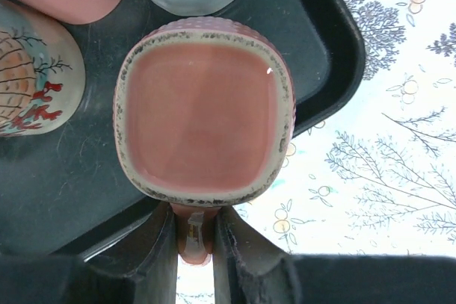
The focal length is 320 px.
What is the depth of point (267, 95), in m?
0.088
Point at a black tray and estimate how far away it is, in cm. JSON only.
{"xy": [45, 199], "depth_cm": 26.6}
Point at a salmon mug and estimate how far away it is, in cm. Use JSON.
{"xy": [204, 102], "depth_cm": 9.0}
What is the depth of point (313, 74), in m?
0.228
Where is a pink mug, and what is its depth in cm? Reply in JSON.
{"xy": [76, 0], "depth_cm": 19.6}
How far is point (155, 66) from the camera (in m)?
0.088
